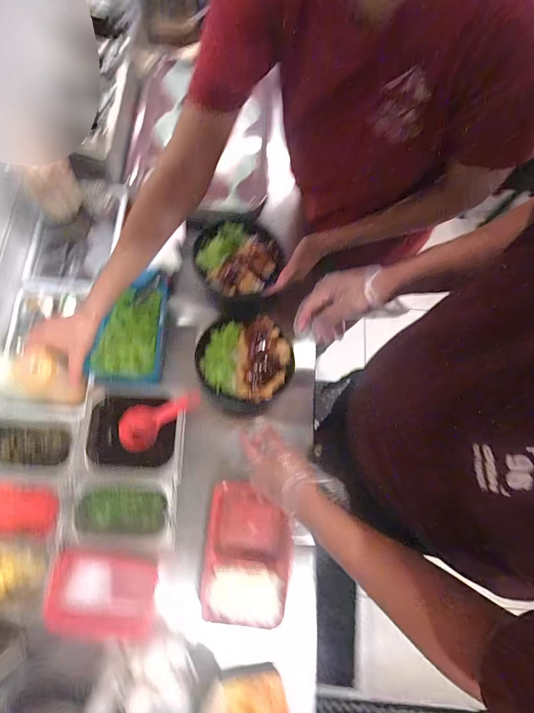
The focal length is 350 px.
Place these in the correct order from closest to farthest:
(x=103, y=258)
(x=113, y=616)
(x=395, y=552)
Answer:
(x=395, y=552) < (x=113, y=616) < (x=103, y=258)

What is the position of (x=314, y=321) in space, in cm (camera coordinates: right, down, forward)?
(6.6, -5.0, 54.3)

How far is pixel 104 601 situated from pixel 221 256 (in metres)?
0.650

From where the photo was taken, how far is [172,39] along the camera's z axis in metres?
1.061

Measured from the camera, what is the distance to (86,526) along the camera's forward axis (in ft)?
1.788

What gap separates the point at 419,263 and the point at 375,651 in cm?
154.7

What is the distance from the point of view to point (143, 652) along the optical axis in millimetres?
523

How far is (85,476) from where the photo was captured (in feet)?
1.834

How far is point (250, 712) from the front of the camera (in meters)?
0.533

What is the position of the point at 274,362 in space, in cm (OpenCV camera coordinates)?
(0.7, 1.4, 65.8)

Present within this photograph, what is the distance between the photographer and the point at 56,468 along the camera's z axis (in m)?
0.563

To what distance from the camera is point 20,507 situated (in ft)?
1.745

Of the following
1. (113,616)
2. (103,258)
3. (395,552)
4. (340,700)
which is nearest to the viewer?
(395,552)

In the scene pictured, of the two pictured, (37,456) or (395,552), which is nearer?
(395,552)

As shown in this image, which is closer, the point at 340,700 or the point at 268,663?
the point at 268,663

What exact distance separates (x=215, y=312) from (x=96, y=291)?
1.035ft

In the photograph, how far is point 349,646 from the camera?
1.353 metres

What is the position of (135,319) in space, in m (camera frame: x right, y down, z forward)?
(-0.247, -0.067, 0.635)

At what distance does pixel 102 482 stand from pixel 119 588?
0.164 meters

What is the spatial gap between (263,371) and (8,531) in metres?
0.497

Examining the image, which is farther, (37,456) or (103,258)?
(103,258)

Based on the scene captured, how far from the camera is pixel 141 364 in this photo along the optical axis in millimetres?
635

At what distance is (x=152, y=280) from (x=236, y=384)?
0.850 feet
